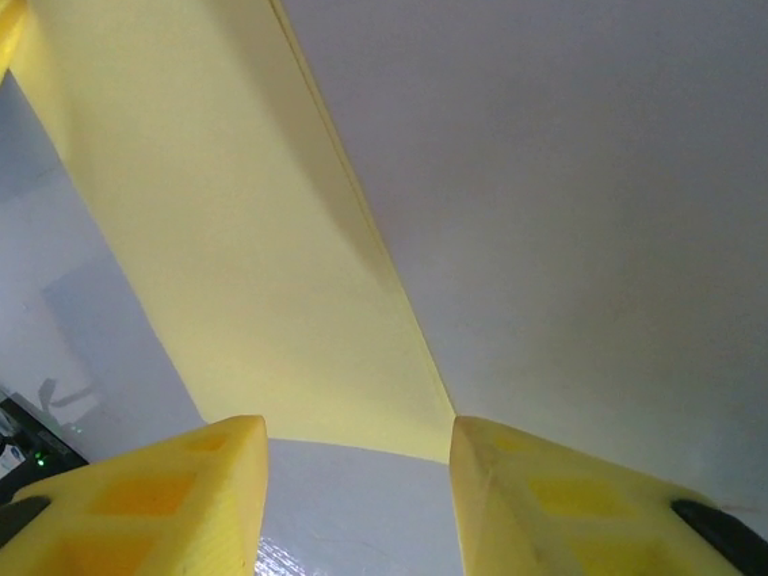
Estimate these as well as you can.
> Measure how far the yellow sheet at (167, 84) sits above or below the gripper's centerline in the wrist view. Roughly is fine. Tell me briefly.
Moving 5 centimeters up aligns it.
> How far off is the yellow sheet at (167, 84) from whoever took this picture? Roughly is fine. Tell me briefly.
Depth: 10 centimeters.
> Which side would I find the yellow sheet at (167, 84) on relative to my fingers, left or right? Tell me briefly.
The answer is left.
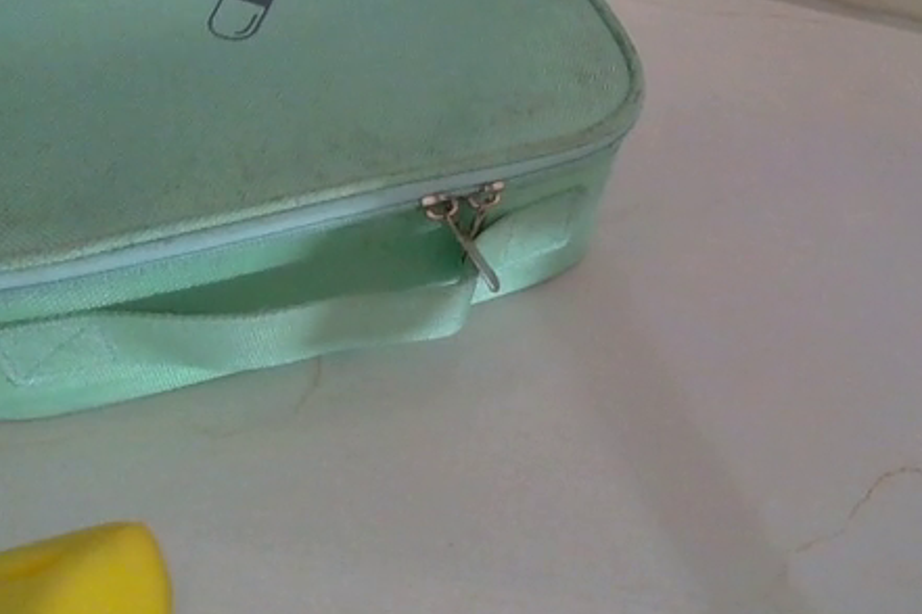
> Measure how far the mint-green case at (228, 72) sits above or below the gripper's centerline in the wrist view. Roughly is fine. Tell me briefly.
Moving 1 centimeter up aligns it.
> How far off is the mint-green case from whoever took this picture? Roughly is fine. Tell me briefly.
Depth: 27 centimeters.
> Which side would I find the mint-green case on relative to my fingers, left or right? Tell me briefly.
The answer is left.
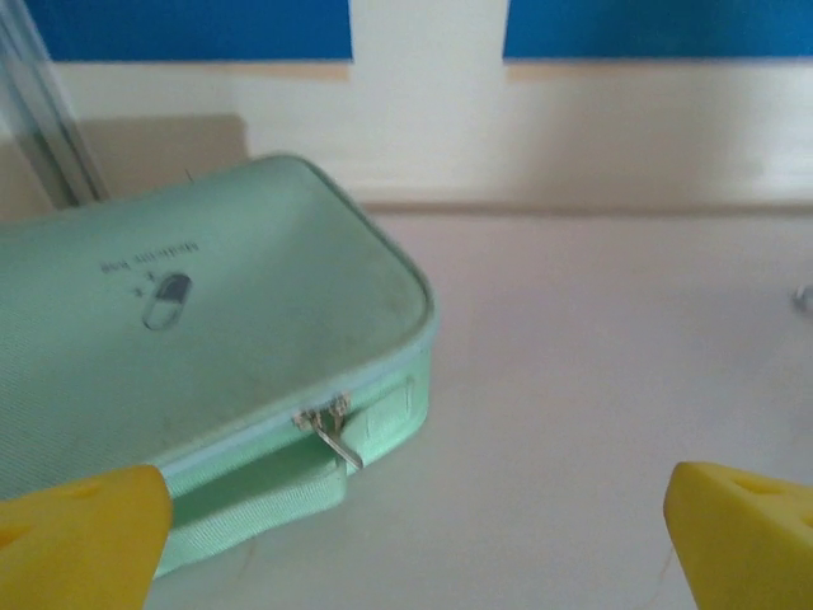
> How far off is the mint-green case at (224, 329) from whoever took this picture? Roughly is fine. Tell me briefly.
Depth: 25 centimeters.
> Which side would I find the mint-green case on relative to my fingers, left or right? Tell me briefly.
The answer is left.
